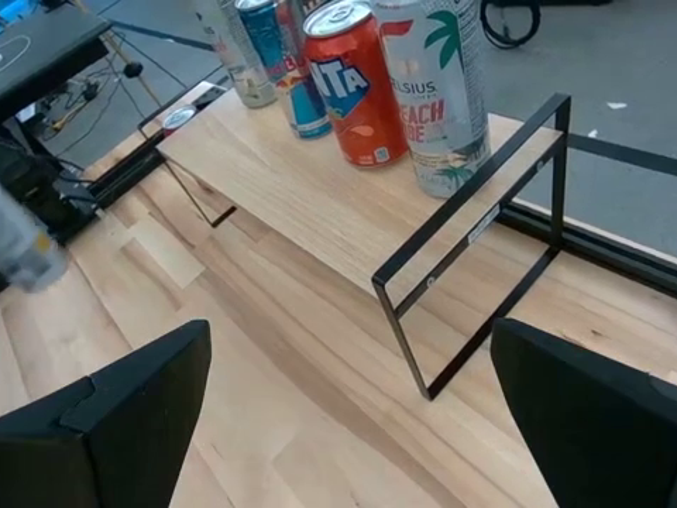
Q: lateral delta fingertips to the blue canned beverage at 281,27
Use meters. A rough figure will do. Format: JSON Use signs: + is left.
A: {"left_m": 0.04}
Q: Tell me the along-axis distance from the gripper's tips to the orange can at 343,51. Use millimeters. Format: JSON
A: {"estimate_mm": 246}
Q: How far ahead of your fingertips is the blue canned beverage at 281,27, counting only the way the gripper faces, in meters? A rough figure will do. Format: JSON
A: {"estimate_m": 0.32}
